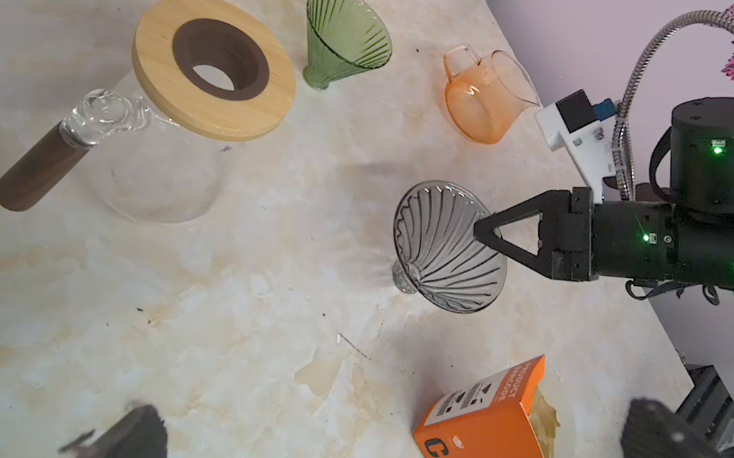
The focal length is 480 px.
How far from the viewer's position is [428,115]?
0.599 meters

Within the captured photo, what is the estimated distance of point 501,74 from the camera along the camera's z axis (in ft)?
1.916

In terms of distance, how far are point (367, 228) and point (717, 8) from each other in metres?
0.602

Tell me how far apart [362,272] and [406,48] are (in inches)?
13.09

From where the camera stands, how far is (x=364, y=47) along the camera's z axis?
0.476 m

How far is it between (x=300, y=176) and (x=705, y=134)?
1.060 ft

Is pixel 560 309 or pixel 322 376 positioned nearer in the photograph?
pixel 322 376

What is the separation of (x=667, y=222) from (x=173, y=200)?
37.2cm

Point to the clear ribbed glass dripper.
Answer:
[446,249]

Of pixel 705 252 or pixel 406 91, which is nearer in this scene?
pixel 705 252

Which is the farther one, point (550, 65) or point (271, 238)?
point (550, 65)

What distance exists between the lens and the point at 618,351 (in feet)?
2.022

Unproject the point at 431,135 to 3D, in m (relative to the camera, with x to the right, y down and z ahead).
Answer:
(0.081, -0.112, 0.583)

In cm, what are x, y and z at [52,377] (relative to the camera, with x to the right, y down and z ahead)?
(-18.2, 7.8, 30.1)

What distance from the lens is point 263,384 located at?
364 mm

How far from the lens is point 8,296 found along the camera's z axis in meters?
0.302

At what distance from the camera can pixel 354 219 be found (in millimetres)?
466

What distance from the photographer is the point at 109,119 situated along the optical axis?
26.3 centimetres
